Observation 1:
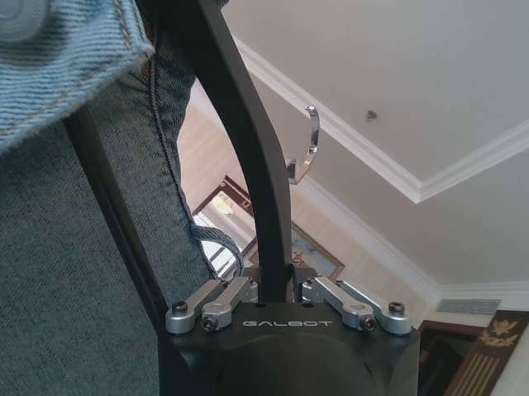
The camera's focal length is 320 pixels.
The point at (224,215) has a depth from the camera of 11 ft.
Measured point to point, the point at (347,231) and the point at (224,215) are 4 ft apart.
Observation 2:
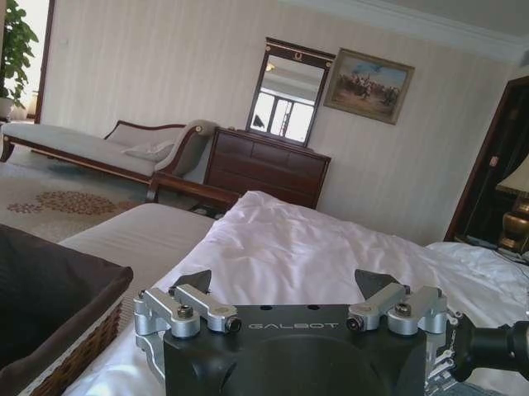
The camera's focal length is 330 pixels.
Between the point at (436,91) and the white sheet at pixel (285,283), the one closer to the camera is the white sheet at pixel (285,283).
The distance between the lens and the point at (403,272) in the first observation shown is 11 ft.
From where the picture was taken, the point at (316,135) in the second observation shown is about 11 ft away.
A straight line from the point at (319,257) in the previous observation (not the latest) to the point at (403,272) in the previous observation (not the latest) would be 3 ft long.
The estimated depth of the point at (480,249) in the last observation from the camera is 5 ft.
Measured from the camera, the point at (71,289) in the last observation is 2 ft away.
